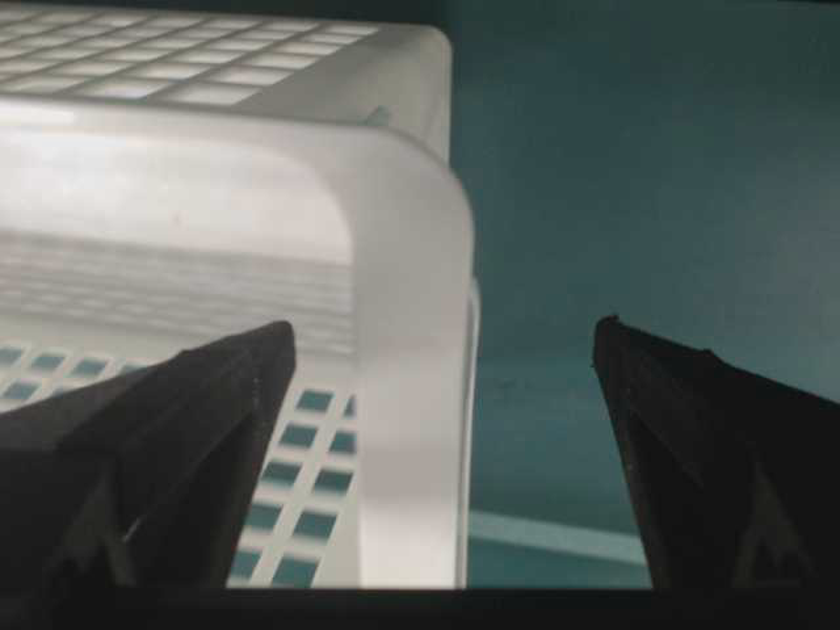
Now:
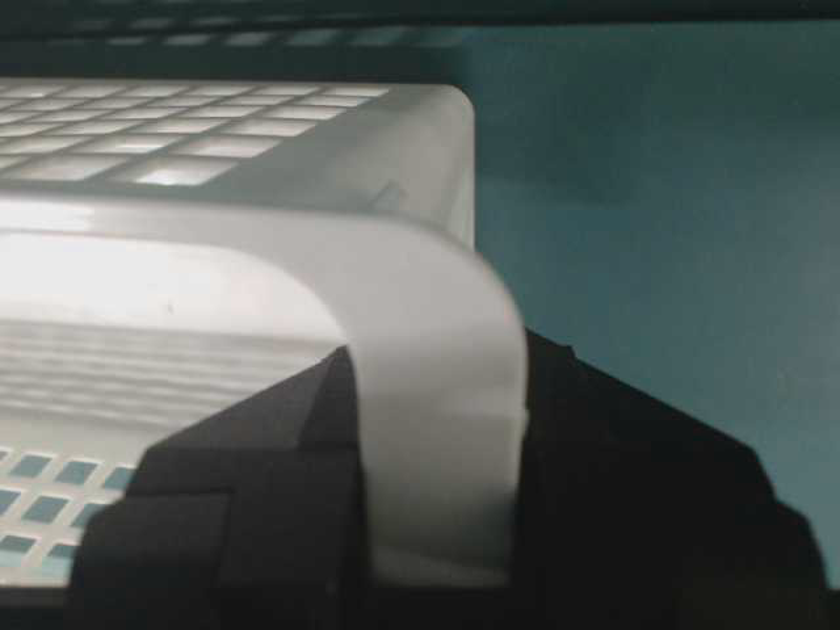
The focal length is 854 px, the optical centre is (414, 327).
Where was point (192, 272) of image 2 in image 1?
[210, 192]
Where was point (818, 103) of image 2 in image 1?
[759, 70]
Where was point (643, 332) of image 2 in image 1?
[603, 260]
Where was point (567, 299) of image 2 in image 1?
[540, 229]
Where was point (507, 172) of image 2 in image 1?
[495, 116]
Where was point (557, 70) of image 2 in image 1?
[543, 29]
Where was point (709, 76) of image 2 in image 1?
[671, 43]
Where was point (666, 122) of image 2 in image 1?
[632, 80]
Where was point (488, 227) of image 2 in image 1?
[476, 163]
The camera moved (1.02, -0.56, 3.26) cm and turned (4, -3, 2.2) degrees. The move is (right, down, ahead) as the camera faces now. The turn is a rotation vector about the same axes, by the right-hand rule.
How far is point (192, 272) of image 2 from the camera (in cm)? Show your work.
In image 1: (210, 192)
Lens distortion: small
Without the rotation = (210, 192) rotated by (-4, 3, -2.2) degrees = (254, 261)
Disparity in x = 254 - 192 = 62 px
Pixels from centre = 254 - 414 = -160 px
Depth = (focal length × move right - pixels from centre × move ahead) / disparity = (854 × 1.02 - (-160) × 3.26) / 62 = (871.08 - (-521.6)) / 62 = 1392.68 / 62 = 22.5 cm
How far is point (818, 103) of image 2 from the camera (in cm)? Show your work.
In image 1: (759, 70)
Lens distortion: small
Without the rotation = (759, 70) rotated by (-4, 3, -2.2) degrees = (796, 115)
Disparity in x = 796 - 818 = -22 px
Pixels from centre = 796 - 414 = 382 px
Depth = (focal length × move right - pixels from centre × move ahead) / disparity = (854 × 1.02 - 382 × 3.26) / (-22) = (871.08 - 1245.32) / (-22) = -374.24 / (-22) = 17.0 cm
